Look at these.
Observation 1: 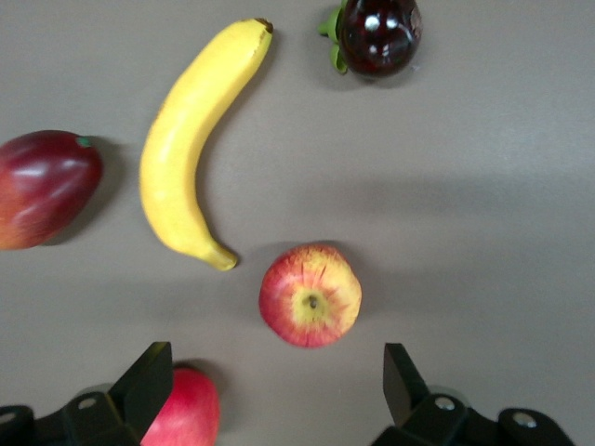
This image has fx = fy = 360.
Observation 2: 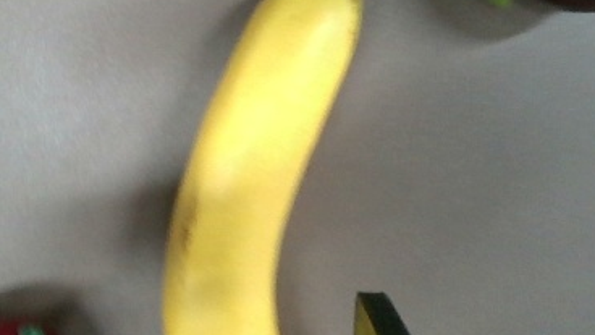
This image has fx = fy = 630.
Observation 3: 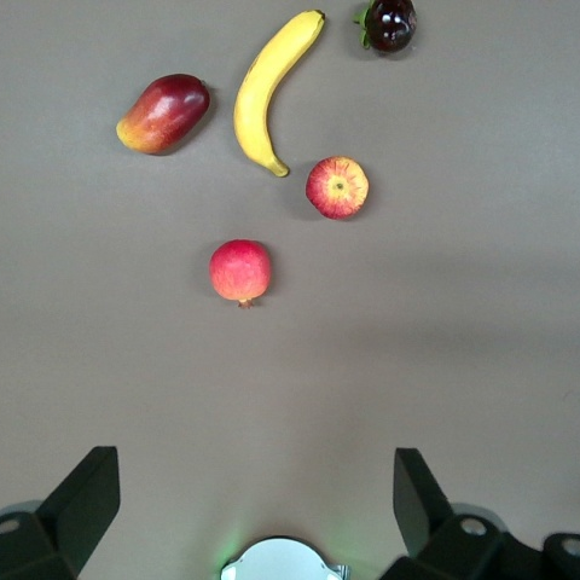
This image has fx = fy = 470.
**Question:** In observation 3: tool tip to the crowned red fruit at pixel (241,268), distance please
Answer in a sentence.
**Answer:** The straight-line distance between the gripper tips and the crowned red fruit at pixel (241,268) is 416 mm.

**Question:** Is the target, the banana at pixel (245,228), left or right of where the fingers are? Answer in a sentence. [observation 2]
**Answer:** To bring the tool in line with the banana at pixel (245,228), nudge it right.

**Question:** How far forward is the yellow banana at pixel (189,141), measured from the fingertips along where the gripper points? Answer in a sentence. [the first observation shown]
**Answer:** The forward distance from the fingertips along the tool axis to the yellow banana at pixel (189,141) is 107 mm.

